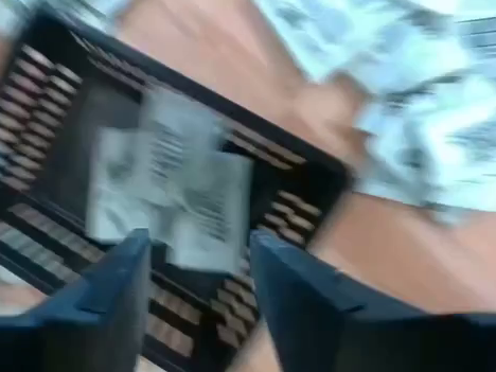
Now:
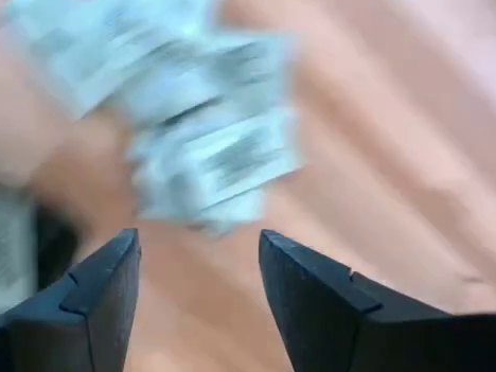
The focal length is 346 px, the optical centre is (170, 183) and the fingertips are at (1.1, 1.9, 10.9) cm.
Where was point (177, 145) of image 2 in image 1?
[413, 118]
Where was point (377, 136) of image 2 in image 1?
out of view
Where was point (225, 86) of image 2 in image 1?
[474, 57]
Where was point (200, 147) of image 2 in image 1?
[441, 121]
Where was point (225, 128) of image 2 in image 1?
[471, 103]
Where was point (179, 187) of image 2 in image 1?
[413, 163]
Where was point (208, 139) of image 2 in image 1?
[450, 113]
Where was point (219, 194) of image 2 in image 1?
[461, 174]
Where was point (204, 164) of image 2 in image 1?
[446, 140]
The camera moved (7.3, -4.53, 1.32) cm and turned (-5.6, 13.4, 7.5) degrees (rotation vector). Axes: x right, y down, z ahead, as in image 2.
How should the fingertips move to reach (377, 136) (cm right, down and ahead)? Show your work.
Same point in image 1: out of view, so can't triangulate
Estimated depth ~ 19.9 cm
Right of the camera = (x - centre x) * depth / focal length = (377 - 170) * 19.9 / 346 = 11.9 cm
Down from the camera = (y - centre y) * depth / focal length = (136 - 183) * 19.9 / 346 = -2.7 cm
From the fingertips = (right, down, depth) - fingertips = (11.9, -2.7, 19.9) - (1.1, 1.9, 10.9) = (10.8, -4.6, 9.0) cm
Is that point where the fingertips would close? no
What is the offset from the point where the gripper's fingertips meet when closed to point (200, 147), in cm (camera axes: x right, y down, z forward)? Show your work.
Same point in image 1: (441, 121)
Lens distortion: small
Corrected for the turn = (441, 121) rotated by (5.6, -13.4, -7.5) degrees = (323, 70)
Shift in x = 323 - 200 = 123 px
Pixels from centre = 323 - 170 = 153 px
Depth = (focal length * move right - pixels from centre * move ahead) / shift = (346 * 7.3 - 153 * 1.32) / 123 = (2525.8 - 201.96) / 123 = 2323.84 / 123 = 18.9 cm
Right of the camera = (x - centre x) * depth / focal length = (200 - 170) * 18.9 / 346 = 1.6 cm
Down from the camera = (y - centre y) * depth / focal length = (147 - 183) * 18.9 / 346 = -2.0 cm
From the fingertips = (right, down, depth) - fingertips = (1.6, -2.0, 18.9) - (1.1, 1.9, 10.9) = (0.5, -3.9, 8.0) cm
Is that point where the fingertips would close? no
